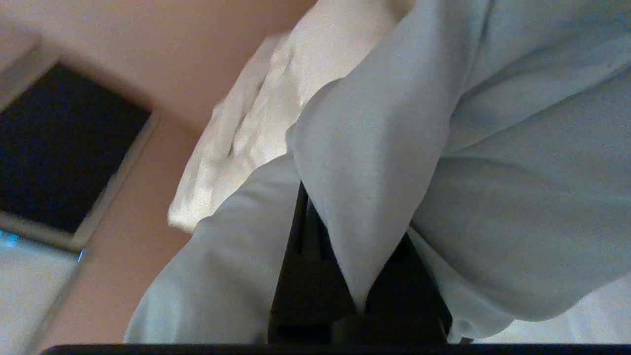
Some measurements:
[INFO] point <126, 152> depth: 2.29 meters
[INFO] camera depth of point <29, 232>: 1.79 meters
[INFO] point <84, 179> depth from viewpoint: 2.05 meters
